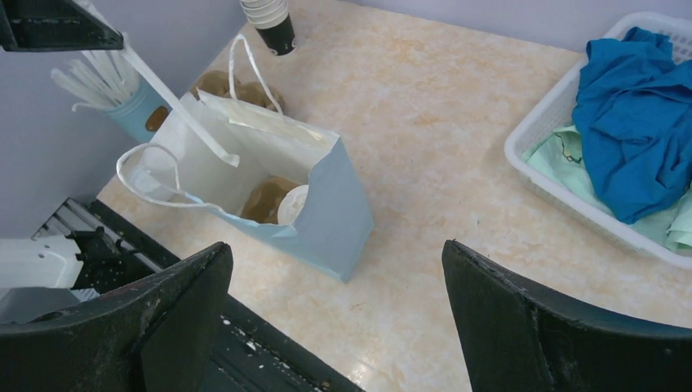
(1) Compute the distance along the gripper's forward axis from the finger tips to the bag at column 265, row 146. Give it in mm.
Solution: 301 millimetres forward.
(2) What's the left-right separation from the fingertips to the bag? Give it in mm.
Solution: 110 millimetres to the left, approximately.
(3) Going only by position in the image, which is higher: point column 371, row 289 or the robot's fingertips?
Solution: The robot's fingertips are higher in the image.
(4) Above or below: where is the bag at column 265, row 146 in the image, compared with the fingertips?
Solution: The bag at column 265, row 146 appears above the fingertips in the image.
